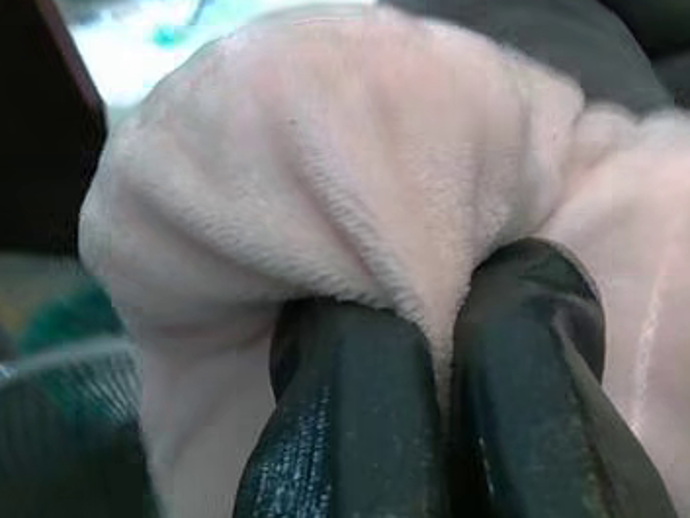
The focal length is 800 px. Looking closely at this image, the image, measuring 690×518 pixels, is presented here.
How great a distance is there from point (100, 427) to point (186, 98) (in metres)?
0.445

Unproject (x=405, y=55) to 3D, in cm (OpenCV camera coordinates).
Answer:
(0.7, -2.3, 9.0)

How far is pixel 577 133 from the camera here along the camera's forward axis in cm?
11.6

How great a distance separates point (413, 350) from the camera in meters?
0.072

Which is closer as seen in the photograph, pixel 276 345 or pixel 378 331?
pixel 378 331

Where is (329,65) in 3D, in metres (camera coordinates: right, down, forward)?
(-0.002, -0.021, 0.087)

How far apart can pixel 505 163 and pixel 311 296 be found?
0.029 meters

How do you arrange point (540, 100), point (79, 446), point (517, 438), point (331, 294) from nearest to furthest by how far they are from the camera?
point (517, 438), point (331, 294), point (540, 100), point (79, 446)

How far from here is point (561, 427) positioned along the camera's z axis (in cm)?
6.2

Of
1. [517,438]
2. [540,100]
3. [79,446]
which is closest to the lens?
[517,438]

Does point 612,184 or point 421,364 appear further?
point 612,184

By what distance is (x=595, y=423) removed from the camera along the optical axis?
0.063 meters

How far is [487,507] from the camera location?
6.1cm

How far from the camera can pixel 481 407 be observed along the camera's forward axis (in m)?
0.066

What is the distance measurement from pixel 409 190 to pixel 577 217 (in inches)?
1.44

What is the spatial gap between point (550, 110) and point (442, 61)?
25 mm

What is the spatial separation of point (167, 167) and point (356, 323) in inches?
1.28

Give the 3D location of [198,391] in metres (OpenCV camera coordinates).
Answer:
(-0.022, 0.020, 0.119)

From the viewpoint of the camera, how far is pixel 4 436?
0.471 meters

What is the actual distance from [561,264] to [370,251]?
0.086 feet

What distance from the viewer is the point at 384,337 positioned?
73 millimetres

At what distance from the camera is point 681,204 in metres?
0.114

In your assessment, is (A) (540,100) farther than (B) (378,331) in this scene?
Yes
